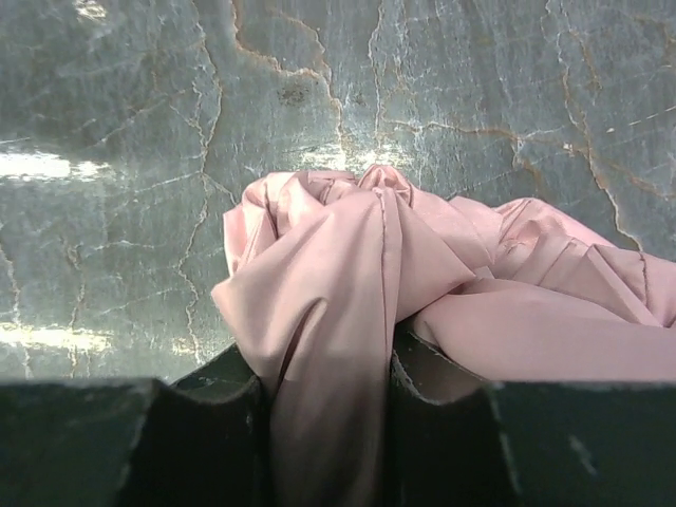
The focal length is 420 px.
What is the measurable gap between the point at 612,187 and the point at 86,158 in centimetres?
20.1

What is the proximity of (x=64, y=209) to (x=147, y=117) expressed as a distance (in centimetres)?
5.4

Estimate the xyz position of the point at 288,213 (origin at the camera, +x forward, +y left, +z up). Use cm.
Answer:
(9.8, 1.1, 1.0)

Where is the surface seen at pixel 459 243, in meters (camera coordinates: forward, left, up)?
(0.106, -0.032, 0.003)

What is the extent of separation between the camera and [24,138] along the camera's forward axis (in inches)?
6.95

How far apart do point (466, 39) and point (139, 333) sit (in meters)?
0.17

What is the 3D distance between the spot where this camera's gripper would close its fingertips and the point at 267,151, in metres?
0.06

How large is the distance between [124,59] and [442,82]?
12.7 centimetres

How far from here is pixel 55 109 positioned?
0.17 metres

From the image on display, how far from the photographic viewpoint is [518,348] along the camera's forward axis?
8.1 centimetres

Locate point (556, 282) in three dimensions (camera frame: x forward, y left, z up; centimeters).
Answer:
(11.6, -6.2, -0.8)

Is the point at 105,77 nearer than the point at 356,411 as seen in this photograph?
No

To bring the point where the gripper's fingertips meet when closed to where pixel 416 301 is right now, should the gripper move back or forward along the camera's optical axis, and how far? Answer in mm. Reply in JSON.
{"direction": "back", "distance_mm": 51}

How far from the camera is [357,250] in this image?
85mm

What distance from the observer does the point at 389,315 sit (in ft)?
0.29

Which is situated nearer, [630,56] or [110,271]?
[630,56]

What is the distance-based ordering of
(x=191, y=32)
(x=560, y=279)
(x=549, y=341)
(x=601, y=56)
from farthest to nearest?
(x=191, y=32) → (x=601, y=56) → (x=560, y=279) → (x=549, y=341)

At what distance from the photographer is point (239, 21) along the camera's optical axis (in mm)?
157

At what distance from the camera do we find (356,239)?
8.5cm

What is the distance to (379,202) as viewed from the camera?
0.295 feet

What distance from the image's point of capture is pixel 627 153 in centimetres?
13.6

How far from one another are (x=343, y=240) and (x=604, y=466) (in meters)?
0.06

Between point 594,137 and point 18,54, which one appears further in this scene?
point 18,54

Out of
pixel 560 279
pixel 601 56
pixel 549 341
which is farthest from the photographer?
pixel 601 56

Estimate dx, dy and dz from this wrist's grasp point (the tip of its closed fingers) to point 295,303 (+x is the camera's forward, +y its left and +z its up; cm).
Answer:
(-6.8, 0.6, 0.8)

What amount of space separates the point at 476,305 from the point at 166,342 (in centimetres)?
12.9

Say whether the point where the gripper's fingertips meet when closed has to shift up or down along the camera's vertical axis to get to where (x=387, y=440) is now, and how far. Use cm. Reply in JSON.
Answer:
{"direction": "down", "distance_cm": 1.9}
